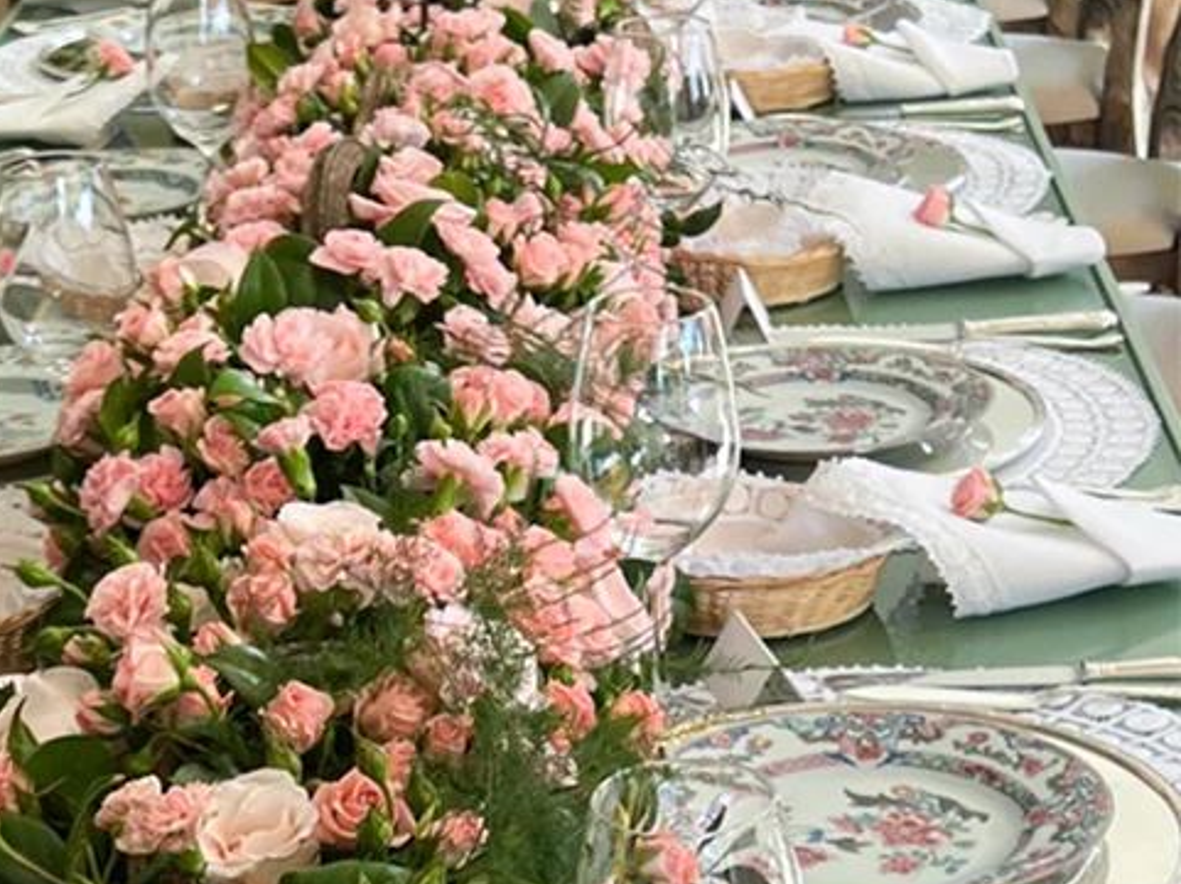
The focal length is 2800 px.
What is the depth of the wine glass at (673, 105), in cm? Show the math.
Opposite edges: (666, 14), (682, 225)
Physical size ≈ 14.4 cm
Size in pixels = sqrt((682 - 666)^2 + (225 - 14)^2) = 212 px
Distance = focal length * physical size / size in pixels = 2800 * 14.4 / 212 = 190.2 cm
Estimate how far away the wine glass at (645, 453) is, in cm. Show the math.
Opposite edges: (655, 309), (655, 657)
Physical size ≈ 17.1 cm
Size in pixels = 657 - 309 = 348 px
Distance = focal length * physical size / size in pixels = 2800 * 17.1 / 348 = 137.6 cm
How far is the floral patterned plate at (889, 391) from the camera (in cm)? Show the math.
Opposite edges: (736, 399), (1042, 401)
Physical size ≈ 20.4 cm
Size in pixels = sqrt((1042 - 736)^2 + (401 - 399)^2) = 306 px
Distance = focal length * physical size / size in pixels = 2800 * 20.4 / 306 = 186.7 cm
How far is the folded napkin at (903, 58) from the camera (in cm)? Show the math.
Opposite edges: (824, 63), (1013, 58)
Physical size ≈ 17.4 cm
Size in pixels = sqrt((1013 - 824)^2 + (63 - 58)^2) = 189 px
Distance = focal length * physical size / size in pixels = 2800 * 17.4 / 189 = 257.8 cm
